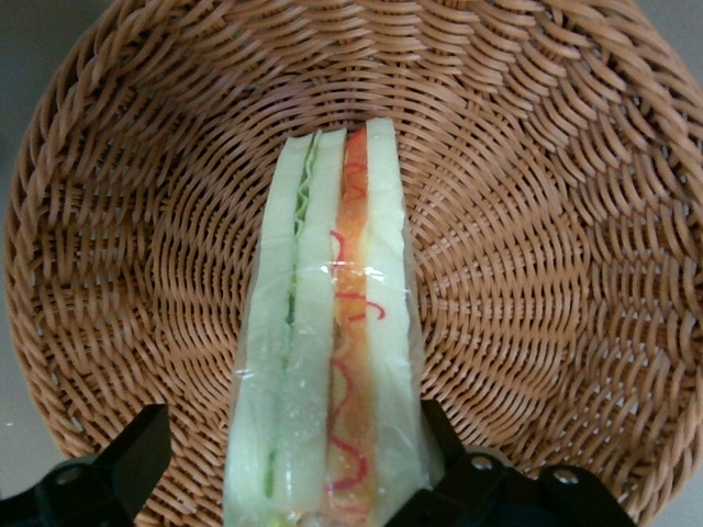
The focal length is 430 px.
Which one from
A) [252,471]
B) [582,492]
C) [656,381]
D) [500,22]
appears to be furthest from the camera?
[656,381]

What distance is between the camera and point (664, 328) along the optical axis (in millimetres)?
177

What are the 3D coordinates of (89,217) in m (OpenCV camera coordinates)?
(-0.120, -0.023, 0.192)

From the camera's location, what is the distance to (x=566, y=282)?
20.2 cm

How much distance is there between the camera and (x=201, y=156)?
7.99 inches

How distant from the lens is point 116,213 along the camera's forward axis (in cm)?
20.1

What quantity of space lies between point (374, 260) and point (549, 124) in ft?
0.339

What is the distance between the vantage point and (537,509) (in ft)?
0.323

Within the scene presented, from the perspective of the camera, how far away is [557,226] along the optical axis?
198mm

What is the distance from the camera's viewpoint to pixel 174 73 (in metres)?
0.173

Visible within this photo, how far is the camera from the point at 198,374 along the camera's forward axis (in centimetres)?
23.2

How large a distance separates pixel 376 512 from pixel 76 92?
0.582ft

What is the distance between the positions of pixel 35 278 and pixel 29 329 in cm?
2.3

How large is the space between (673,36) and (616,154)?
70mm

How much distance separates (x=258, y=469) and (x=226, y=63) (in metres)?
0.157

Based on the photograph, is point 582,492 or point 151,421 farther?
point 151,421

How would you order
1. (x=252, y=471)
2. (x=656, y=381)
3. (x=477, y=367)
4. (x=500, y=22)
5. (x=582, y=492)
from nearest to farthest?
(x=582, y=492)
(x=252, y=471)
(x=500, y=22)
(x=656, y=381)
(x=477, y=367)

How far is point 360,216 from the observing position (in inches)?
6.01

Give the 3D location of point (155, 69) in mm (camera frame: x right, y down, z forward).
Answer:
(-80, -80, 169)

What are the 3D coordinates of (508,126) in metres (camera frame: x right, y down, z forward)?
(0.069, -0.064, 0.190)

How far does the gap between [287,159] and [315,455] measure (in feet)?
0.380

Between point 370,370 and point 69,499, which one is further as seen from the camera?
point 370,370

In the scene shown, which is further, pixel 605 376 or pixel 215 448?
pixel 215 448
